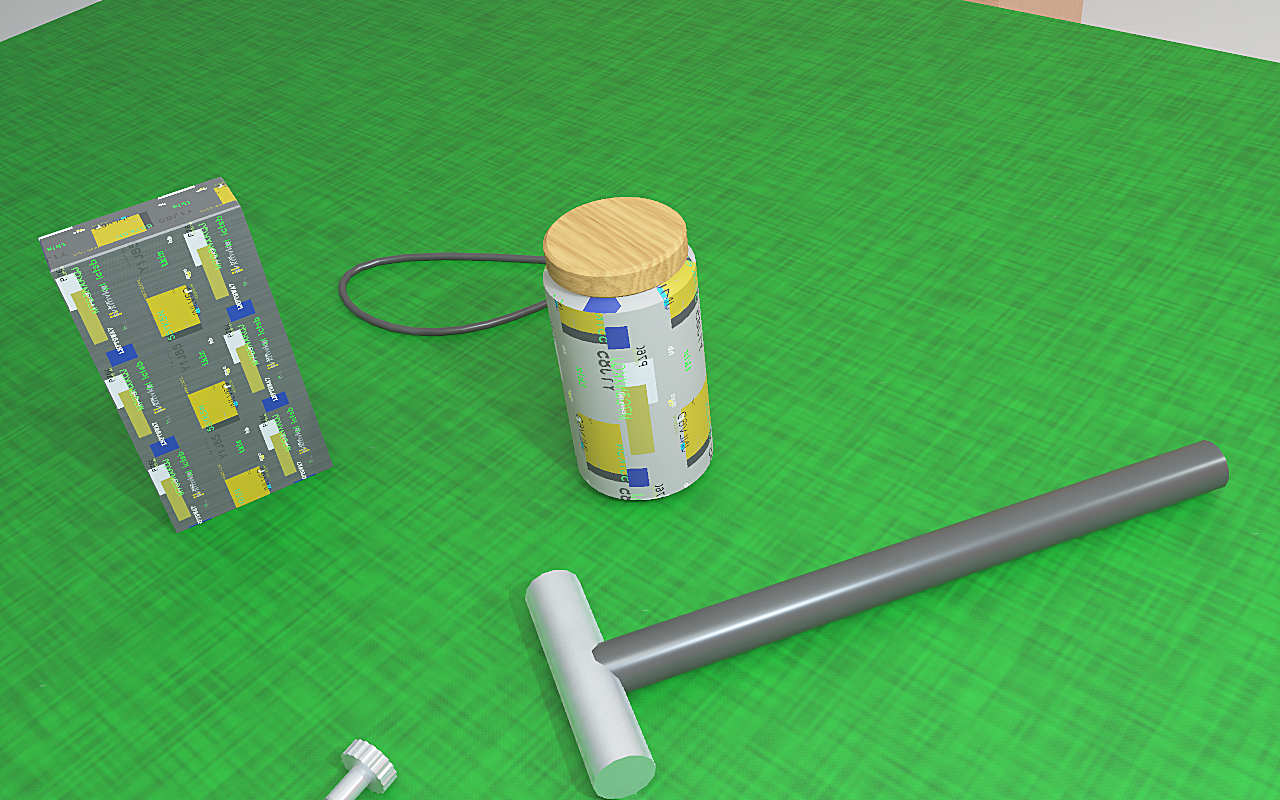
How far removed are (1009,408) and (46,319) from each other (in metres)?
0.630

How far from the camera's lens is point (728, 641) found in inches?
21.67

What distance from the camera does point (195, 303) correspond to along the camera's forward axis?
1.990 feet

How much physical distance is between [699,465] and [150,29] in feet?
2.915

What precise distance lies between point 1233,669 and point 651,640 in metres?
0.249

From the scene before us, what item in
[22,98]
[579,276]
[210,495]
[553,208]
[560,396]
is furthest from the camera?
[22,98]

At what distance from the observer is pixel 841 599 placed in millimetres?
561

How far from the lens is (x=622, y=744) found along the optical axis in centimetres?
50.6

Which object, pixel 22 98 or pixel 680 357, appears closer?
pixel 680 357

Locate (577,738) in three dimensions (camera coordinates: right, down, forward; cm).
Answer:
(-2.6, 14.1, 52.3)

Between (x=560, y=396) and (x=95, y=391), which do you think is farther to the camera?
(x=95, y=391)

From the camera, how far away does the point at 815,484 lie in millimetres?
647

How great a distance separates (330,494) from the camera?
0.682 metres

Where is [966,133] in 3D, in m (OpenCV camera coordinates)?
(0.238, -0.194, 0.912)

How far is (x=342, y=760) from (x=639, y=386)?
0.213 meters

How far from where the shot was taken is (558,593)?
0.573 meters

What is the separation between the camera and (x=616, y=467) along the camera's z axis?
2.073ft
